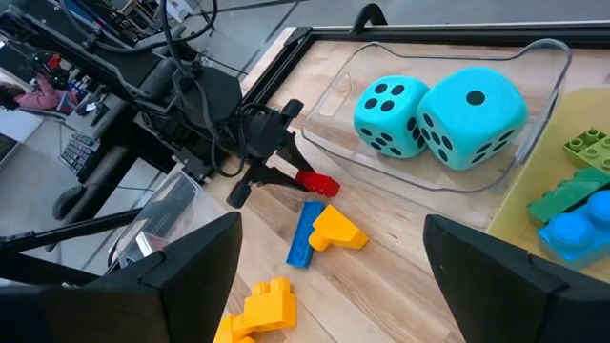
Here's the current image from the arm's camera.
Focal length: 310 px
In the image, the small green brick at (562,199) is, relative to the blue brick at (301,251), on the right.
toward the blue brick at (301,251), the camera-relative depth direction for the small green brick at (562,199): farther
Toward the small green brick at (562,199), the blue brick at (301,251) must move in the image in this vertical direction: up.
